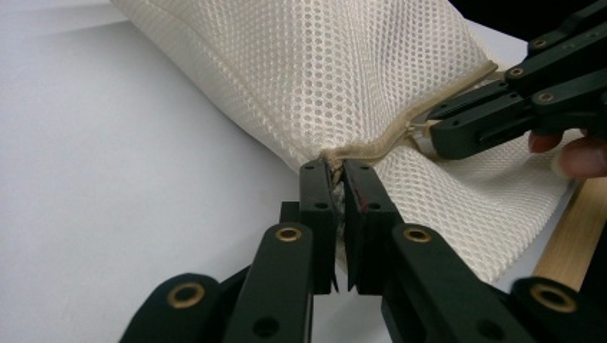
**Depth reading at pixel <497, 247>, in inches?**
4.4

**how far between pixel <528, 90> and pixel <352, 312>
[inches]**
5.4

**What's the z-distance of pixel <285, 43> from the camera, in inches?**
5.3

**For my depth test, please say which of pixel <408, 57> and pixel <528, 90> is the farther object.**
pixel <408, 57>

**For this image, determine the depth of pixel <52, 253>. [inches]**
5.5

**Tell me the distance between the camera and pixel <352, 312>. [inches]**
5.5

**what is distance of pixel <246, 212> to the camera
[inches]**
6.5

**Distance between pixel <285, 43> and pixel <52, 253> please
[inches]**
5.5

